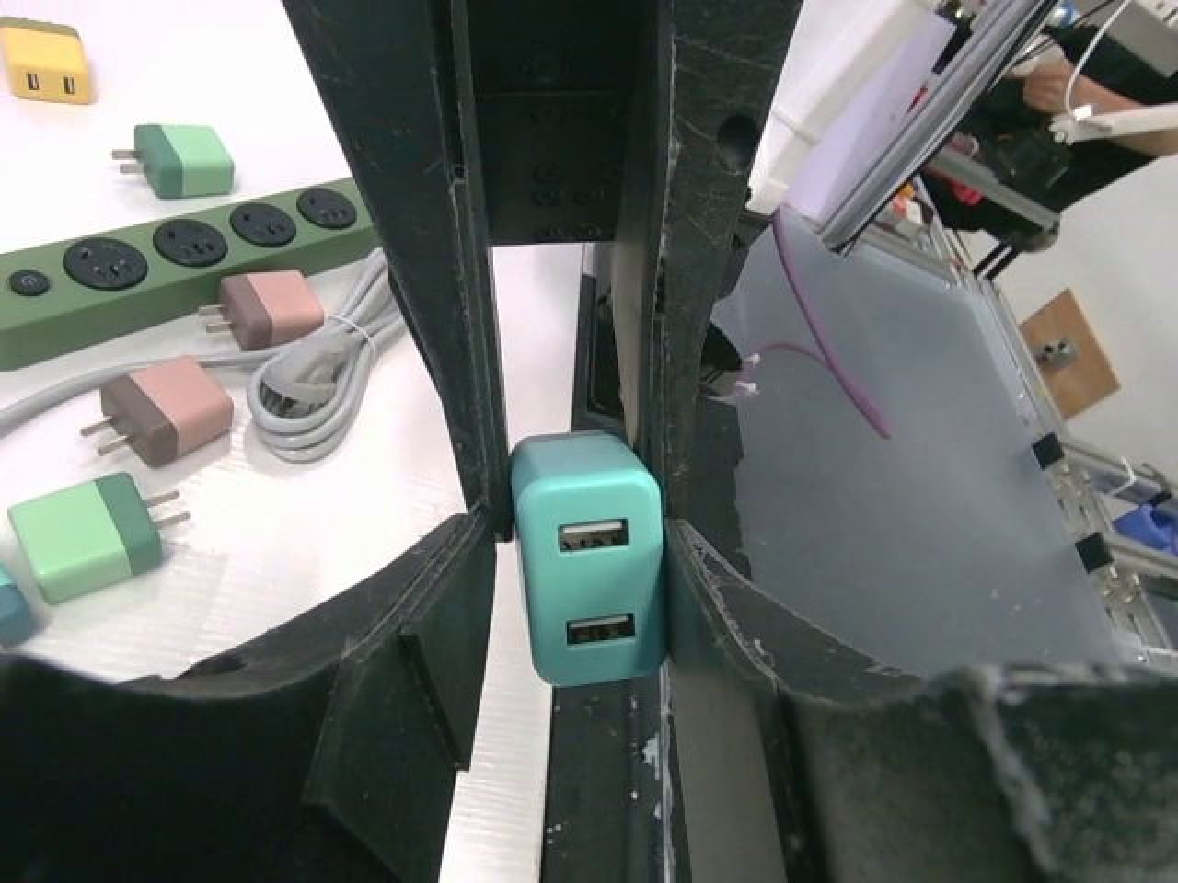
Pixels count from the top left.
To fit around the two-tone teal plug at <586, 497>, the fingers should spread 0.024 metres.
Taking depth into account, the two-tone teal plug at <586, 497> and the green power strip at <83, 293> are 0.354 metres apart.
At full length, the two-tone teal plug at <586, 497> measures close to 0.047 metres.
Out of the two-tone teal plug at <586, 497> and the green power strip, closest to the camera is the two-tone teal plug.
